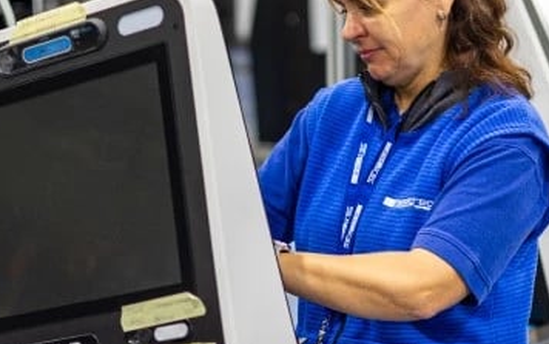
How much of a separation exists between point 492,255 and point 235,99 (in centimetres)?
42

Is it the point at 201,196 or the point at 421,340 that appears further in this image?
the point at 421,340

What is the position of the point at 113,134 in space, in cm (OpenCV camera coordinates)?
(-18, -4, 172)

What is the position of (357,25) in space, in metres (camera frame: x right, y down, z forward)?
(0.11, -0.19, 2.06)

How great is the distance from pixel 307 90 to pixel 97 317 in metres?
7.58

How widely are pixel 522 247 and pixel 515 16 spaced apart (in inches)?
52.9

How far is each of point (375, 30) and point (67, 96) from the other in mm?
478

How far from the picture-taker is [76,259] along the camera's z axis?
175 centimetres

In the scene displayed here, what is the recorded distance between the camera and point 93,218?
5.70ft

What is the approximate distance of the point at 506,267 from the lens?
6.63ft

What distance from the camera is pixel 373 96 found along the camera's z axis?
2.14 metres

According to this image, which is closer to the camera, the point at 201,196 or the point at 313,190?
the point at 201,196

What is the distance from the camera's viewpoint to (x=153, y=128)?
170 cm

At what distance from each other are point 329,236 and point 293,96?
7277 millimetres

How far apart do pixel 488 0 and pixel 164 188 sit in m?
0.63

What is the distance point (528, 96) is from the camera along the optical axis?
2.12 meters

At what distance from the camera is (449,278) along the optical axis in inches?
74.8

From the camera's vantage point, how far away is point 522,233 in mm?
1990

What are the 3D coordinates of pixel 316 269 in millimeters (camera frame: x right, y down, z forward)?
(51, 117, 1906)

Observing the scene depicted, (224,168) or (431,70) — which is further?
(431,70)

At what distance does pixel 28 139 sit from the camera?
178 cm
